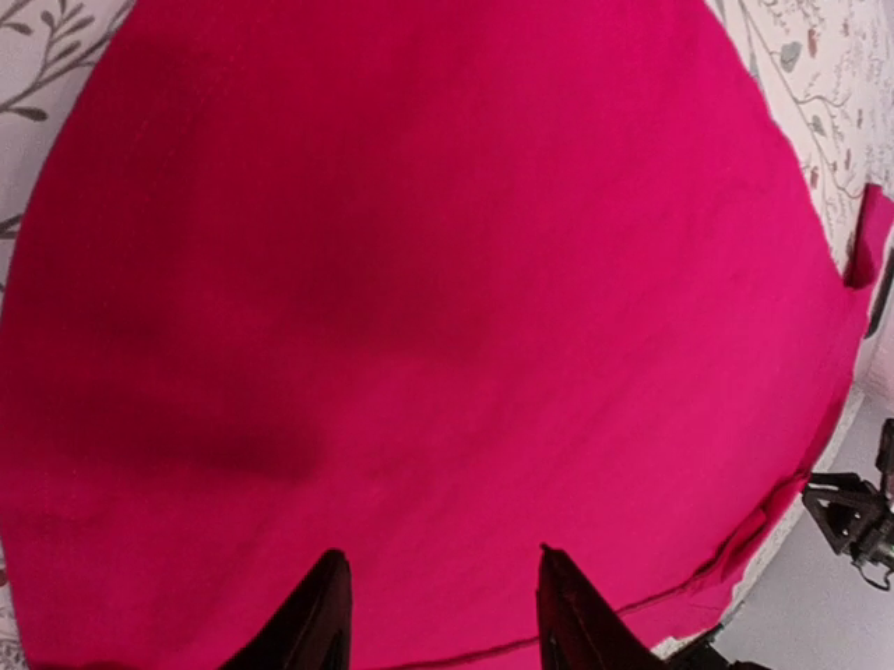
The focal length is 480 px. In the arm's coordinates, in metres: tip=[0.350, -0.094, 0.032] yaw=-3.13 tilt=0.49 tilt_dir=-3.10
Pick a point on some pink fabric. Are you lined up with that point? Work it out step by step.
Pink fabric: pixel (433, 286)
Where the gripper would land: (382, 476)
Error right in the picture ~ 0.017 m
Error up in the picture ~ 0.050 m
Picture right, in the arm's axes = (cos(yaw), sin(yaw)) = (cos(-3.13), sin(-3.13)) = (-1.000, -0.012)
Picture up, in the arm's axes = (-sin(yaw), cos(yaw)) = (0.012, -1.000)
Move = error right * picture right + error up * picture up = 0.017 * (-1.000, -0.012) + 0.050 * (0.012, -1.000) = (-0.016, -0.050) m
New position = tip + move = (0.350, -0.094) + (-0.016, -0.050) = (0.334, -0.144) m
Distance to move = sqrt((-0.016)**2 + (-0.050)**2) = 0.052 m
Lined up (within 0.02 m)? 0.052 >= 0.02, so no
